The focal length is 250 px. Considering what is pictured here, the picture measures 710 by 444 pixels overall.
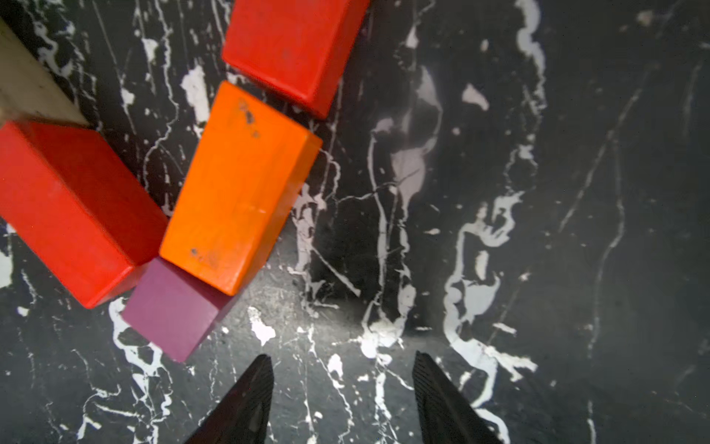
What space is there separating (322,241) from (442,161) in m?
0.06

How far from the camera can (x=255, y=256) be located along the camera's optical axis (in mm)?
86

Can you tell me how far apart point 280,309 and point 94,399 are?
124 mm

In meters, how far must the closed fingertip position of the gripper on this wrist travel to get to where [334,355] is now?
0.03

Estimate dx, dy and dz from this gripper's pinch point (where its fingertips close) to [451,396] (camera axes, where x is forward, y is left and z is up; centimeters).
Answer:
(-2.4, -3.0, 0.5)

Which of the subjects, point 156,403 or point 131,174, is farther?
point 156,403

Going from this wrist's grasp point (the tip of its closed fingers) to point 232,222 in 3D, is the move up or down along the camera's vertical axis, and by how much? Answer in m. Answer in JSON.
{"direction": "up", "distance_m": 0.051}

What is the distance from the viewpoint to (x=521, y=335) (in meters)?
0.11

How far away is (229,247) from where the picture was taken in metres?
0.08

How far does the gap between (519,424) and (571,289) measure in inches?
2.72

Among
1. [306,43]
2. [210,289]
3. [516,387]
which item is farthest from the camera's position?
[516,387]

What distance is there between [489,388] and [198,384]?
0.15 m

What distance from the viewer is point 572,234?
0.10 metres

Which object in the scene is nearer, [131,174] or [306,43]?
[306,43]

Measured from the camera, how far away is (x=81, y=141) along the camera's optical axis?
98 mm

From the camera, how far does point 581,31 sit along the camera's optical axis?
3.50 inches

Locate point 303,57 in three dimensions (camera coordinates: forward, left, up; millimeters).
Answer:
(70, 12, 44)

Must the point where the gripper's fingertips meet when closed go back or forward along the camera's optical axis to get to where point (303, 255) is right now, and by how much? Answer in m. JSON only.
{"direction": "forward", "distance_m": 0.018}

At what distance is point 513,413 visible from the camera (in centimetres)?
12.2

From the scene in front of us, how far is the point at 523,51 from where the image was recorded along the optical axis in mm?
91

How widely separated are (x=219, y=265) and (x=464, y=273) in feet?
0.32

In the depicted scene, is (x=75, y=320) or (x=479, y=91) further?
(x=75, y=320)

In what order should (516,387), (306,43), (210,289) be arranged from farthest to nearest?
(516,387), (210,289), (306,43)

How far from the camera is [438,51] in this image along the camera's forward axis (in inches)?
3.67

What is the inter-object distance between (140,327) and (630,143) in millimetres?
196

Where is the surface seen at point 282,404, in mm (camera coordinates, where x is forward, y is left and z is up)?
(131, 33, -89)

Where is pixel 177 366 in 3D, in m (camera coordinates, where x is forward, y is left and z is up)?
(0.131, 0.089, -0.070)
